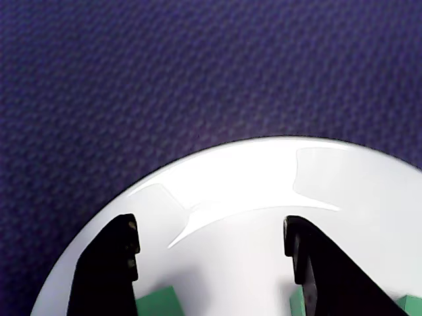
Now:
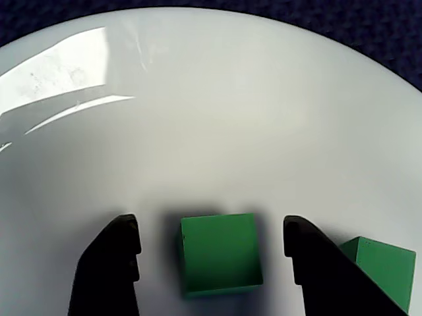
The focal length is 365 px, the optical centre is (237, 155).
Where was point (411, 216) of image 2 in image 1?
out of view
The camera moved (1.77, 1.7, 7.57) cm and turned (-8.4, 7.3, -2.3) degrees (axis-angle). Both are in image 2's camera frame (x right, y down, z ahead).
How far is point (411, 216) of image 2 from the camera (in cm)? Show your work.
Same point in image 1: out of view, so can't triangulate
Estimated depth ≈ 13.5 cm
